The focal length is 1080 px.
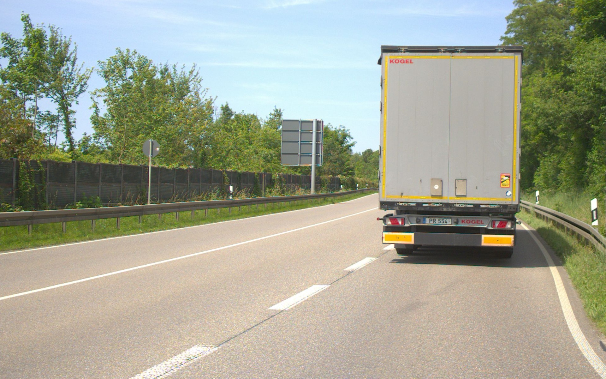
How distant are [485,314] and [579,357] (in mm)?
3115

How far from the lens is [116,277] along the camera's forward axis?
55.7ft

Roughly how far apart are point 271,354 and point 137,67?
1710 inches

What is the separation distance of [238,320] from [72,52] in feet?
134

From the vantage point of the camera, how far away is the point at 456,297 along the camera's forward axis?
14.5 metres

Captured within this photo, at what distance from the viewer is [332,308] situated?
13.0 metres

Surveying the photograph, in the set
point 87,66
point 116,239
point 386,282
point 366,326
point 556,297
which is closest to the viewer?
point 366,326

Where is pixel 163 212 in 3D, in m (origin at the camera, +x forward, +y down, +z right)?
(33.97, 0.83, -4.32)

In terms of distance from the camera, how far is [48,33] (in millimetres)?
46014

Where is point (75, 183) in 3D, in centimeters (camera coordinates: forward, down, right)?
(3064, -7, -638)

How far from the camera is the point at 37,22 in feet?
151

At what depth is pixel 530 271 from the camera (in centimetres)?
1941

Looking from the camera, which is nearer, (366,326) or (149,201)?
(366,326)

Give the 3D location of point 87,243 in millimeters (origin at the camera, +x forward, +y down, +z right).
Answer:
(25979, 1376, -5128)

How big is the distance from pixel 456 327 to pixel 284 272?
6787 mm

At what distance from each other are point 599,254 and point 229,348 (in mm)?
13787

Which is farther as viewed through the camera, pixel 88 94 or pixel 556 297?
pixel 88 94

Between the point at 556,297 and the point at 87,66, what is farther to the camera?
the point at 87,66

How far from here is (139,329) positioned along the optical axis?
11062mm

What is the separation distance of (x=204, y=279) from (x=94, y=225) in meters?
12.9

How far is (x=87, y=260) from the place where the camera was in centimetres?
2052

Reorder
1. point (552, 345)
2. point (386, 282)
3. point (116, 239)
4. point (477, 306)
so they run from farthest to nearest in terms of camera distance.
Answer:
point (116, 239) → point (386, 282) → point (477, 306) → point (552, 345)

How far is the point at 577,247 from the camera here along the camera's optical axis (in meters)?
24.1
